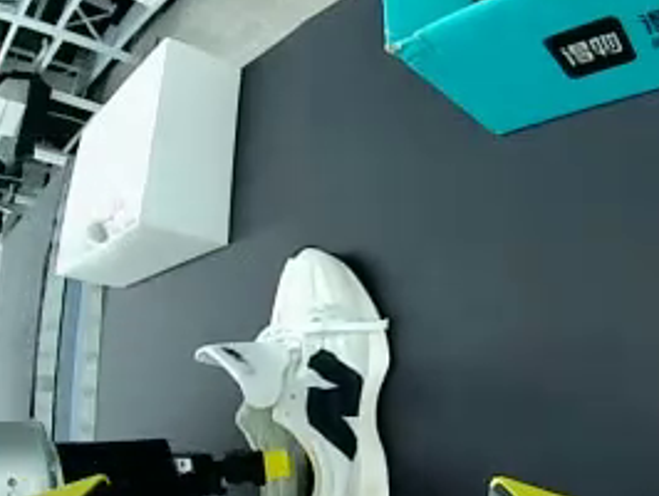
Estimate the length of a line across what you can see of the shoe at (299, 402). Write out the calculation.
Actual span ≈ 13.7 cm
Opposite edges: (240, 421), (384, 376)
Apparent span = √((384 − 240)² + (421 − 376)²) = 151 px
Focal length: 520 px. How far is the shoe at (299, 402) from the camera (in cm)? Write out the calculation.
Depth = focal length × actual span ÷ apparent span = 520 × 13.7 ÷ 151 = 47.2 cm
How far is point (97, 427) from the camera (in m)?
1.004
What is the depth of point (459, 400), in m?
0.420
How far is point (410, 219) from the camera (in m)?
0.492
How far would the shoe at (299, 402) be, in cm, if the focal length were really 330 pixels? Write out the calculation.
Depth = focal length × actual span ÷ apparent span = 330 × 13.7 ÷ 151 = 29.9 cm
